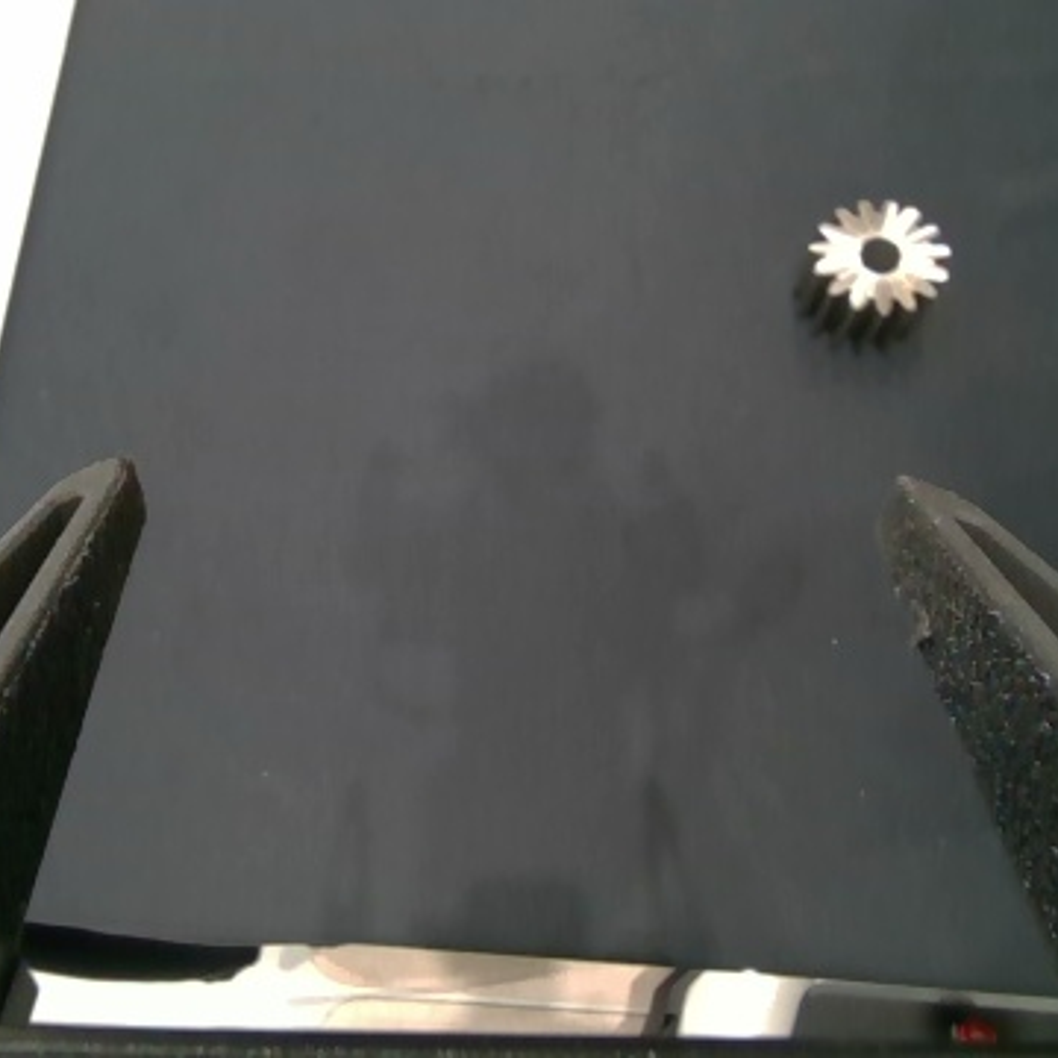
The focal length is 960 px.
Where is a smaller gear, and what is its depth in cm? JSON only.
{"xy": [874, 268], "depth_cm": 37.8}
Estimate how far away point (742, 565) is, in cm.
36.6
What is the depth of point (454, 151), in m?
0.437
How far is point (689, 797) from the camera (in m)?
0.343
